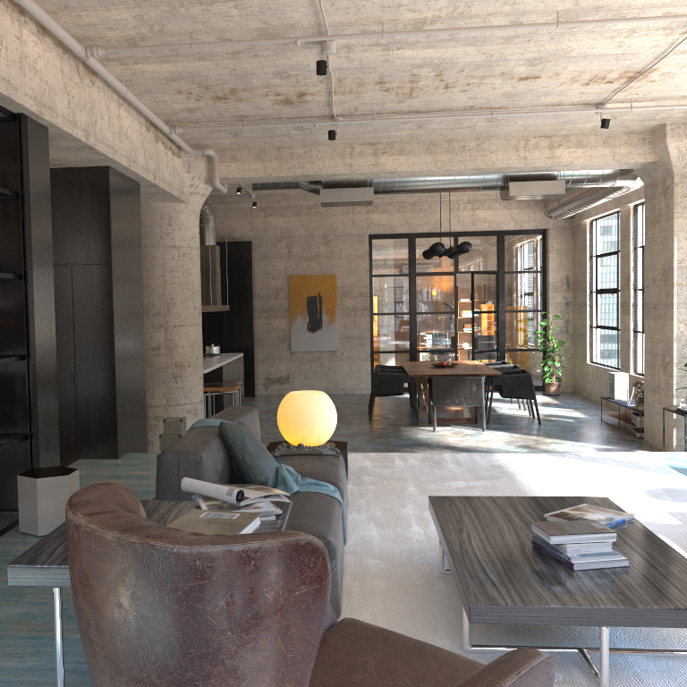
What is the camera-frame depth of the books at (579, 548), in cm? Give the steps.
Opposite edges: (532, 542), (616, 540)
Actual span across the line of sight ≈ 32.9 cm
Apparent span = √((616 − 532)² + (542 − 540)²) = 84 px
Focal length ≈ 790 px
Distance from the camera = focal length × actual span ÷ apparent span = 790 × 32.9 ÷ 84 = 309.4 cm
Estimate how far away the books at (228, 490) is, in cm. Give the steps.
Opposite edges: (181, 488), (287, 499)
Actual span across the line of sight ≈ 40.9 cm
Apparent span = √((287 − 181)² + (499 − 488)²) = 107 px
Distance from the camera = focal length × actual span ÷ apparent span = 790 × 40.9 ÷ 107 = 302.0 cm
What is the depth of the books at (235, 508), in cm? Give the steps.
Opposite edges: (196, 502), (280, 508)
Actual span across the line of sight ≈ 31.2 cm
Apparent span = √((280 − 196)² + (508 − 502)²) = 84 px
Distance from the camera = focal length × actual span ÷ apparent span = 790 × 31.2 ÷ 84 = 293.4 cm
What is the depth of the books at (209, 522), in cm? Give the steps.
Opposite edges: (172, 521), (258, 527)
Actual span across the line of sight ≈ 27.3 cm
Apparent span = √((258 − 172)² + (527 − 521)²) = 86 px
Distance from the camera = focal length × actual span ÷ apparent span = 790 × 27.3 ÷ 86 = 250.8 cm
